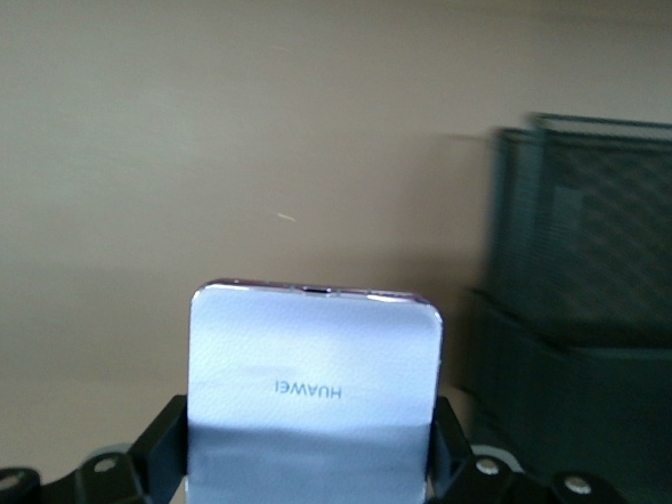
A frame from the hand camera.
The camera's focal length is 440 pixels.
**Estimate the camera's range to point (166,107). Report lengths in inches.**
In camera coordinates, point (166,107) has a depth of 13.8 in.

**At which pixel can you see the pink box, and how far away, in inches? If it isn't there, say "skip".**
skip

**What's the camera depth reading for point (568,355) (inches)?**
Measured from the camera, point (568,355) is 9.4 in away.

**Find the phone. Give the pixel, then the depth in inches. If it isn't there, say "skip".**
(315,398), 5.1 in

